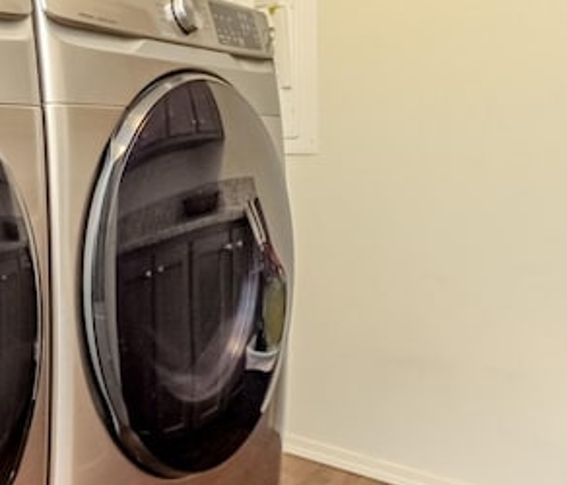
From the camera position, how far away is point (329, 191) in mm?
2454

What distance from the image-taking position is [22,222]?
0.75 m

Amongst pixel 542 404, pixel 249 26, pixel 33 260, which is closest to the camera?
pixel 33 260

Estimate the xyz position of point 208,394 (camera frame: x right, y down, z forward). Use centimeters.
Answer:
(-12, 22, 107)

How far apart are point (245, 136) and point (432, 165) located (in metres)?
1.27

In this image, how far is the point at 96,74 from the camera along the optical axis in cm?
83

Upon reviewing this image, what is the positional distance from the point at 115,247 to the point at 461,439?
5.76 feet

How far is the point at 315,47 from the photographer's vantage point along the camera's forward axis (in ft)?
7.91

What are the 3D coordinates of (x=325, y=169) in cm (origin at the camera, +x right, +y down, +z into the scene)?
(14, -26, 245)

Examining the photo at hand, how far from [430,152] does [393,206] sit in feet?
0.72

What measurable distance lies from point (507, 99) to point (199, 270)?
4.71ft

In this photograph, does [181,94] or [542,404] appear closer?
[181,94]

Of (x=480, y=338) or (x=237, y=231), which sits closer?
(x=237, y=231)

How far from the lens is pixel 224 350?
1.10 metres

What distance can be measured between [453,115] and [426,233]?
1.27 feet

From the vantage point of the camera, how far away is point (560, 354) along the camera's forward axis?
215 cm

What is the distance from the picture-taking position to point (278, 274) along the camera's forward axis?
122cm

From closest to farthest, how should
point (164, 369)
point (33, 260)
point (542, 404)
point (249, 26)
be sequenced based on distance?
point (33, 260)
point (164, 369)
point (249, 26)
point (542, 404)

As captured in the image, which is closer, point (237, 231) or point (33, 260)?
point (33, 260)

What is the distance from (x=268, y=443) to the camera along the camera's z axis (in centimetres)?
124

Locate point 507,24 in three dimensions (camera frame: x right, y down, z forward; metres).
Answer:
(0.67, -0.66, 2.10)

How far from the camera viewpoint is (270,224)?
3.88ft

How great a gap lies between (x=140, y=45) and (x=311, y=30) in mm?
1591
